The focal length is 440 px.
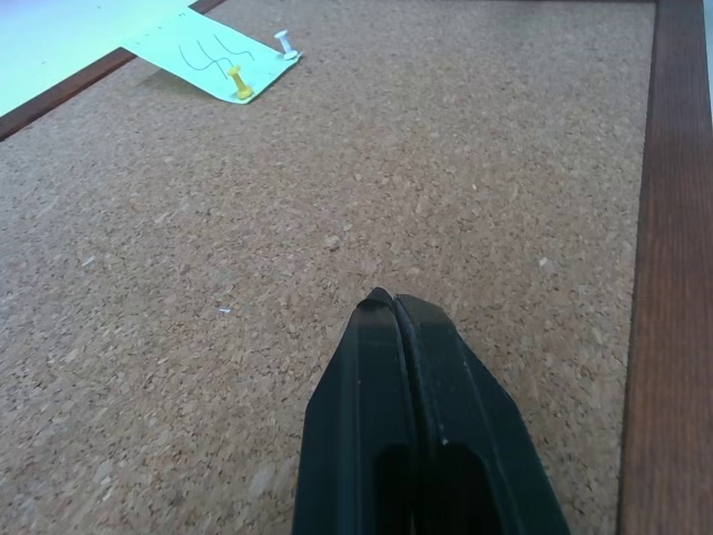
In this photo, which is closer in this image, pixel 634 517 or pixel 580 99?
pixel 634 517

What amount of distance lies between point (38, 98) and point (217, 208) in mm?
158

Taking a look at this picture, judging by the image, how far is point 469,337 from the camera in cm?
10.2

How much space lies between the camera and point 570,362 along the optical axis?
0.094 meters

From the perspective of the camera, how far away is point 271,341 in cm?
10.8

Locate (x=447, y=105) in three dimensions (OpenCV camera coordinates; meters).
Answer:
(0.036, -0.065, 0.169)

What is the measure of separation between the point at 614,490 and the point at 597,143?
0.109 metres

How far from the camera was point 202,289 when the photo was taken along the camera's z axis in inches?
4.81

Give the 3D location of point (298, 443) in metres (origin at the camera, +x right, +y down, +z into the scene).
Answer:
(-0.012, 0.036, 0.091)

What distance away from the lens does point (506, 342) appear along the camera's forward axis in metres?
0.100

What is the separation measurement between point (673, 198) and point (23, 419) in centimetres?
17.7

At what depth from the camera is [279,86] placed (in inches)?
7.84

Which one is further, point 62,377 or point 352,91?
point 352,91

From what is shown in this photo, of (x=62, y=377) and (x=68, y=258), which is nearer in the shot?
(x=62, y=377)

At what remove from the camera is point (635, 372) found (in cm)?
9.0

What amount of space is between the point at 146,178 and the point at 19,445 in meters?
0.098

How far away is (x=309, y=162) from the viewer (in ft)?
0.511

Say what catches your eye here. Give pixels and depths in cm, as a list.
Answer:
- white pushpin (287,46): 21.6 cm
- yellow pushpin (237,81): 19.0 cm
